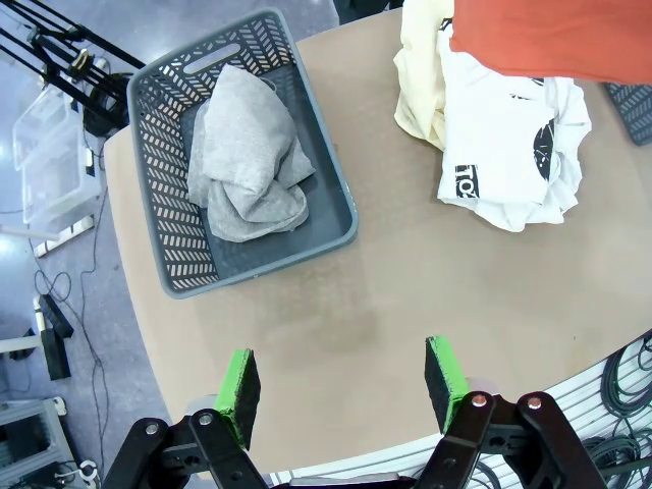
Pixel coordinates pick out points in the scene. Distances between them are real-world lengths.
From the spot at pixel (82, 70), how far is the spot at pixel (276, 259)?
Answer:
It comes to 97.3cm.
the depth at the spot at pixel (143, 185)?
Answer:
Depth: 38.9cm.
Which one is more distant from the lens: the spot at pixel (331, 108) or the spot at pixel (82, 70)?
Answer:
The spot at pixel (82, 70), by depth.
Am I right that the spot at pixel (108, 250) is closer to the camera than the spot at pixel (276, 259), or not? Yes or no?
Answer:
No
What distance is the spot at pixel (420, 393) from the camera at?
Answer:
It's roughly 44.1cm from the lens.
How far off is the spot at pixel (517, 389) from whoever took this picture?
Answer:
Approximately 41.8cm.
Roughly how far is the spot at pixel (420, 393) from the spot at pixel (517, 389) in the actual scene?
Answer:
That's roughly 13.4cm.
